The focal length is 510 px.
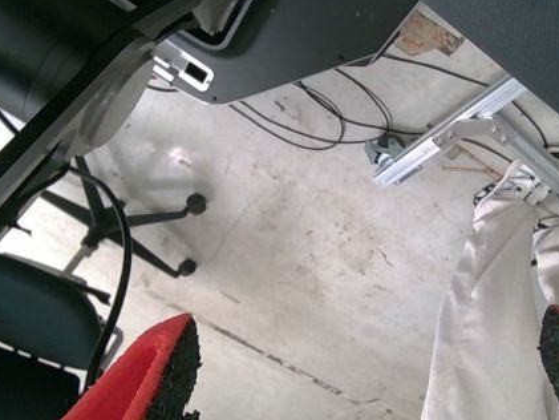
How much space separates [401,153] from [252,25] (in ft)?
1.682

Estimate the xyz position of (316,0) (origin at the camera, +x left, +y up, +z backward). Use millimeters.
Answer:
(-59, 334, -811)

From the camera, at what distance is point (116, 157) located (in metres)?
1.854

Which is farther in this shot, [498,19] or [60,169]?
[60,169]

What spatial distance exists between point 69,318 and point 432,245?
1.078 m

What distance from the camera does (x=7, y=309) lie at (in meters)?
1.530

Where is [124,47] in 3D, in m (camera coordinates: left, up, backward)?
(0.129, 0.136, -0.438)

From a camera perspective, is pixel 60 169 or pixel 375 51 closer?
pixel 60 169

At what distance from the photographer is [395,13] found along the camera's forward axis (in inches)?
31.42

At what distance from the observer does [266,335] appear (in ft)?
8.025

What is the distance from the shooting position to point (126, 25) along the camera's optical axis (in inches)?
18.21

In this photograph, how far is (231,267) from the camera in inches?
82.94

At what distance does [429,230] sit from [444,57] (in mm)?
592

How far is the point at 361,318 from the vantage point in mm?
2038

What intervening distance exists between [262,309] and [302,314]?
0.187 metres

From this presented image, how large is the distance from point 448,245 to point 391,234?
0.597 ft

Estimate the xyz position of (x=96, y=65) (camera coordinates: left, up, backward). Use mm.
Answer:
(145, 115, -418)

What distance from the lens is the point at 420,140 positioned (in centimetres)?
115.3

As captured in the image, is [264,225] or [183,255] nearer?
[264,225]

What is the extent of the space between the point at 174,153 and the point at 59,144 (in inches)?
52.17

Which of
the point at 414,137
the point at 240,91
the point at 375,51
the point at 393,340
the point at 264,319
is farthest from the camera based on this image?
the point at 264,319

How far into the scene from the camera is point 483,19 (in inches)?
5.97

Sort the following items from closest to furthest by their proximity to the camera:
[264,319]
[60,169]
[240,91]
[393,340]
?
[60,169] → [240,91] → [393,340] → [264,319]
